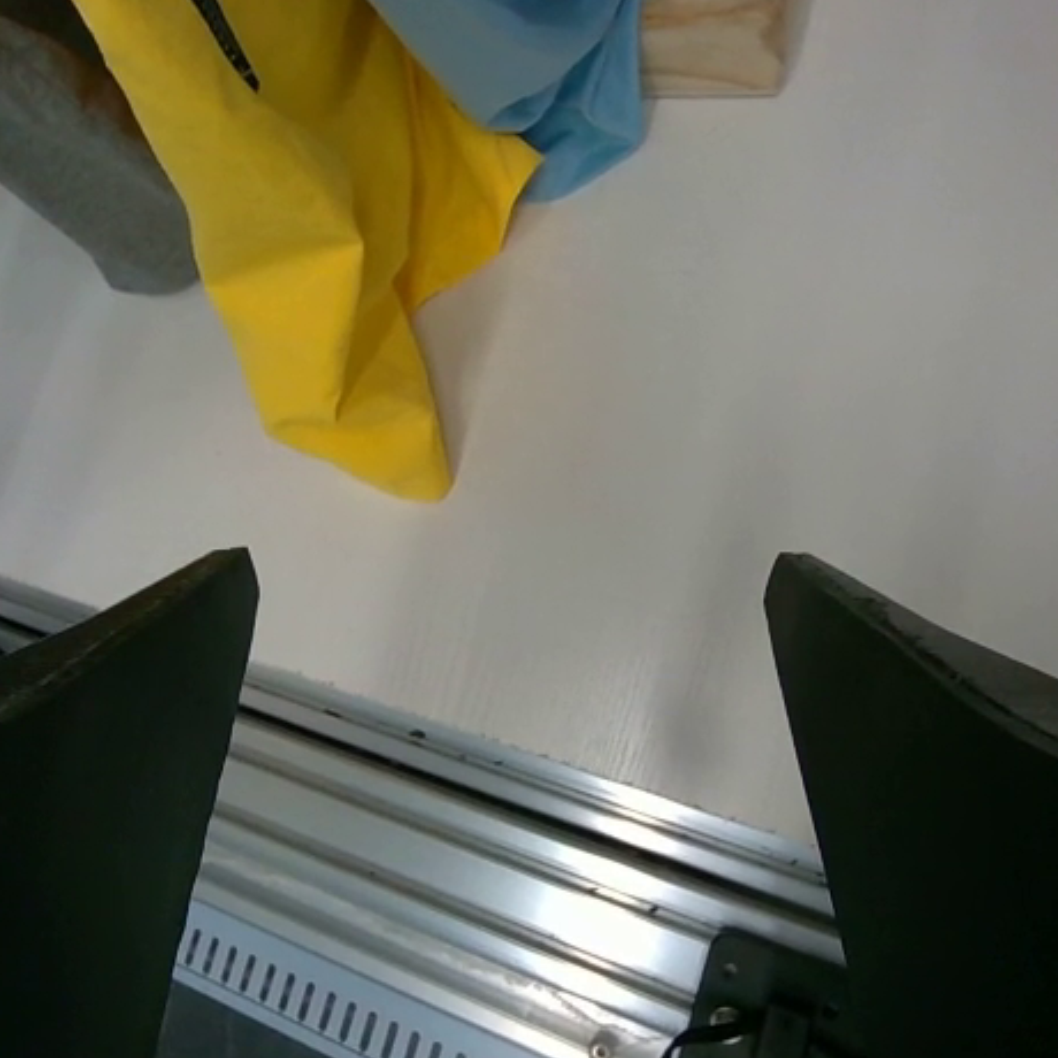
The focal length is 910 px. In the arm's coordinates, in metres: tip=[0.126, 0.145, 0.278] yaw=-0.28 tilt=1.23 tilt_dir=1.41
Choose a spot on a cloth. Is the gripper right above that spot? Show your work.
Cloth: at (343, 194)
Where the gripper would land: (681, 801)
Gap right in the image ≈ -0.082 m
Gap up in the image ≈ 0.193 m
Image right, in the arm's axes = (cos(yaw), sin(yaw)) = (cos(-0.28), sin(-0.28)) = (0.961, -0.276)
Image up, in the arm's axes = (-sin(yaw), cos(yaw)) = (0.276, 0.961)
Move = gap right × image right + gap up × image up = -0.082 × (0.961, -0.276) + 0.193 × (0.276, 0.961) = (-0.026, 0.208) m
Target = tip + move = (0.126, 0.145) + (-0.026, 0.208) = (0.100, 0.353) m
Length of the move = √((-0.026)² + 0.208²) = 0.210 m
Lined up (within 0.02 m)? 0.210 ≥ 0.02, so no
